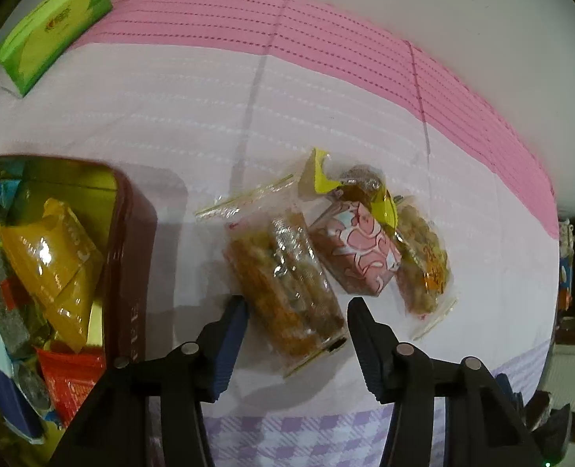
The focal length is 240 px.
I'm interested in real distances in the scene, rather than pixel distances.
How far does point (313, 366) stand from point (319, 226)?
0.081m

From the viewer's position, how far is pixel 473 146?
0.676 feet

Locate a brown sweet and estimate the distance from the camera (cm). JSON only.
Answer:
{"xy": [358, 183], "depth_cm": 13.2}

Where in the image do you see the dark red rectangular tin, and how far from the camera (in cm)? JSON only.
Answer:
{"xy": [132, 256], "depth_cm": 8.4}

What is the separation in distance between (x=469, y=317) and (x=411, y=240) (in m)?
0.119

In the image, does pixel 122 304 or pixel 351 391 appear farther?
pixel 351 391

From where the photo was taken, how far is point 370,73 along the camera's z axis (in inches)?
6.85

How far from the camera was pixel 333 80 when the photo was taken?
16.1 centimetres

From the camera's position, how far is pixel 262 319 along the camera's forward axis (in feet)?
0.372

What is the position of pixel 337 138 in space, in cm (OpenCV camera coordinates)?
(3.3, -6.4, 15.2)

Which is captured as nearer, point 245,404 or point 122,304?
point 122,304

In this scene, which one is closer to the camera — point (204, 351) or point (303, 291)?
point (204, 351)

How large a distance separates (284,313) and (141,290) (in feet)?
0.228

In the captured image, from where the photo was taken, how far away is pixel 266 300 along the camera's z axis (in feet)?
0.359

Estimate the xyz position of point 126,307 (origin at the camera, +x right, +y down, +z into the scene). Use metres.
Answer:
(-0.065, 0.029, 0.078)

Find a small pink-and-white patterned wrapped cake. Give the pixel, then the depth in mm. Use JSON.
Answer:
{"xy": [356, 252], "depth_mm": 114}

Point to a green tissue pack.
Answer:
[51,31]

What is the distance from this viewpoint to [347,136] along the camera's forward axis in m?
0.155

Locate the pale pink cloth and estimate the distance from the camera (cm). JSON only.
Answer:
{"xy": [177, 102], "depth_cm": 12.7}

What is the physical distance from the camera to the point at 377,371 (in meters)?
0.068

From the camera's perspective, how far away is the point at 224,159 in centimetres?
13.0

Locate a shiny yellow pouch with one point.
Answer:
(55, 264)

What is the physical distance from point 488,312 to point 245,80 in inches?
12.00
